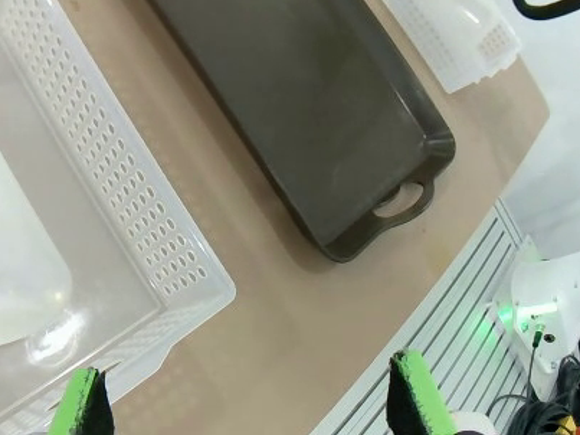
Of the basket near (143, 192) and point (213, 5), the shallower in depth is the basket near (143, 192).
The camera is separated from point (225, 124) by 44.8 centimetres.
Between point (88, 153) and point (494, 7), the more distant from the lens is point (494, 7).
